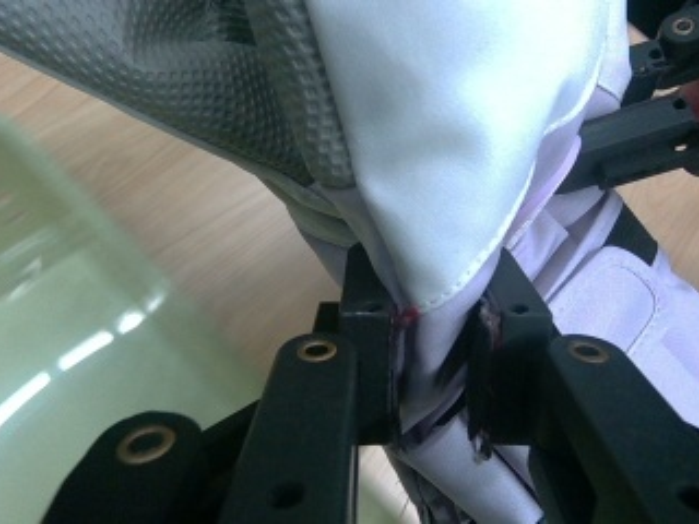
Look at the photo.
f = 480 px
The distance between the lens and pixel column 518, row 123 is 2.7in.
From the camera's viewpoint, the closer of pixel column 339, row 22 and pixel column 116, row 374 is pixel column 339, row 22.
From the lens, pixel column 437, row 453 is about 3.5in away.
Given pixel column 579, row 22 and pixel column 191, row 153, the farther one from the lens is pixel column 191, row 153.
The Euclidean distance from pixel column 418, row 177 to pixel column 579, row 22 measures 1.5in.
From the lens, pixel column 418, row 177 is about 2.7in away.
